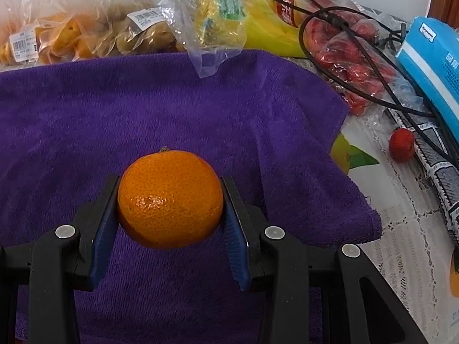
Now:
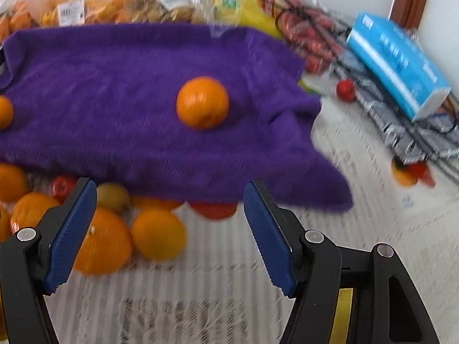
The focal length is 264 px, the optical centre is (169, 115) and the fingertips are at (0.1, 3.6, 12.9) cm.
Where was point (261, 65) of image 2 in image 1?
[280, 120]
